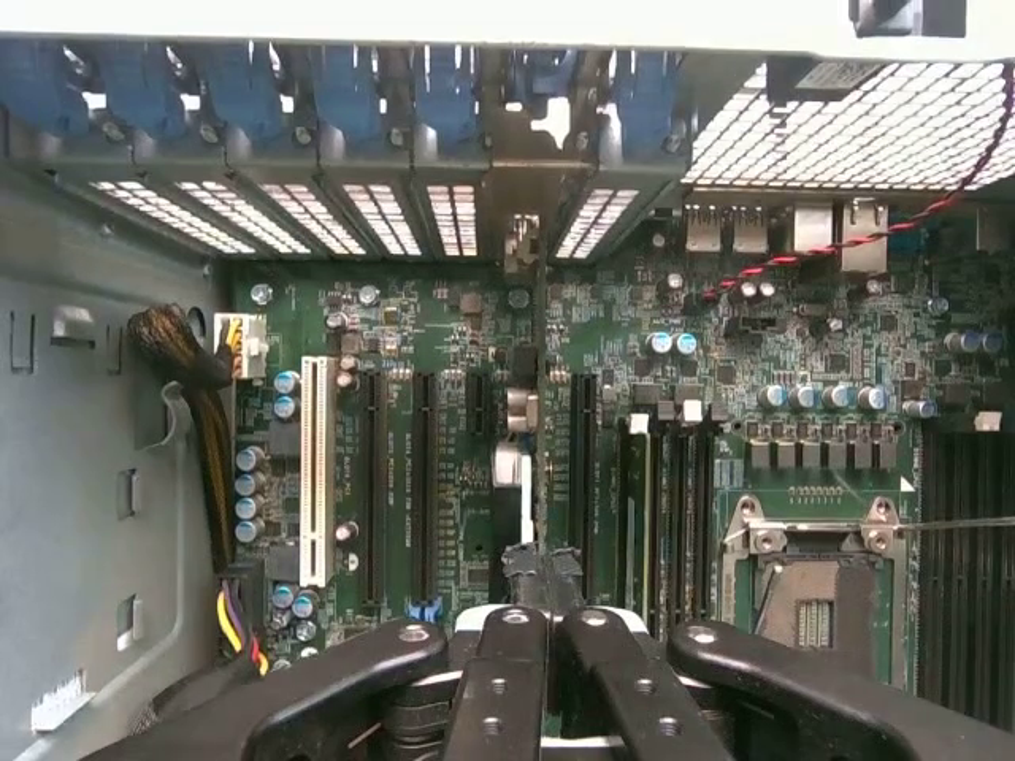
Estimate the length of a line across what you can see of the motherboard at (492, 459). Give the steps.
Real size ≈ 27.1 cm
Edges: (237, 462), (922, 455)
Size in the image = √((922 - 237)² + (462 - 455)²) = 685 px
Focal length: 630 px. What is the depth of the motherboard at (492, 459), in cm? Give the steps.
Distance from the camera = focal length × real size / size in the image = 630 × 27.1 / 685 = 24.9 cm
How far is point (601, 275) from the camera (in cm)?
24.6
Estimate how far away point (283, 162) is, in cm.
13.7
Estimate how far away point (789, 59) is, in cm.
11.0
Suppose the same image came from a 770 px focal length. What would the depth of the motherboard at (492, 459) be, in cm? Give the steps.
Distance from the camera = focal length × real size / size in the image = 770 × 27.1 / 685 = 30.5 cm
